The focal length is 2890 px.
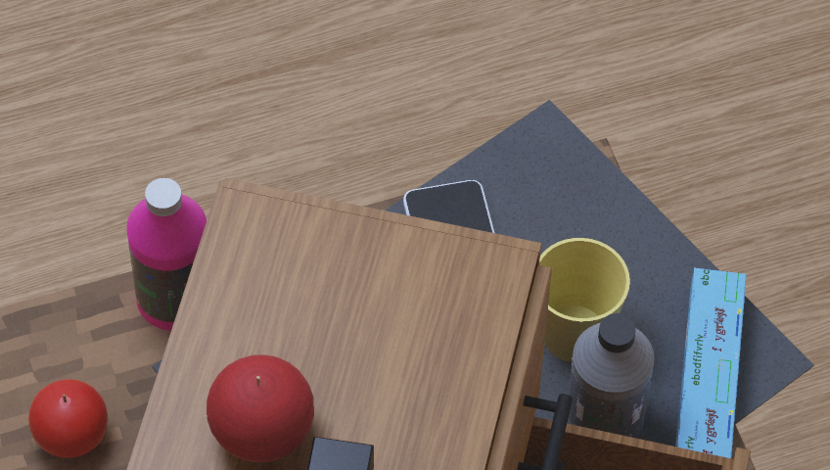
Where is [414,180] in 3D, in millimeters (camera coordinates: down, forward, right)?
(-66, 3539, -1)

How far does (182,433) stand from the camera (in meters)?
2.105

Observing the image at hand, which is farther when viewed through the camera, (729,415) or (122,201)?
(122,201)

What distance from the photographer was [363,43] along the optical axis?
11.962 ft

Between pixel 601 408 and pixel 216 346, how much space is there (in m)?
0.414

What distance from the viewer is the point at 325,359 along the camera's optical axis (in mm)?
2138

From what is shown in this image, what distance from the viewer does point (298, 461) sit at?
2.094 m

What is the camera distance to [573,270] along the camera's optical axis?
2.513 meters

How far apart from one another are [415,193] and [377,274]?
1.424ft

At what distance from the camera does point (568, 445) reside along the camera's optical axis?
94.73 inches

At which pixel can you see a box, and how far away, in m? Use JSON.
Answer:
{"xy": [712, 362], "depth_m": 2.487}

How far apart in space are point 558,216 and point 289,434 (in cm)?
61.7

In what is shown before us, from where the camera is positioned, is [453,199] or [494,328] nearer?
[494,328]

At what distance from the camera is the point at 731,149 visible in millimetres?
3569

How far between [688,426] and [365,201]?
3.692ft

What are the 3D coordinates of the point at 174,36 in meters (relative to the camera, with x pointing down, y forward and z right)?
(-0.250, 3.648, -0.303)

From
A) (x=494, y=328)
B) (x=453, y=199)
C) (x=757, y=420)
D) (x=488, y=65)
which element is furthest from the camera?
(x=488, y=65)

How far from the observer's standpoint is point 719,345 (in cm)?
249.7
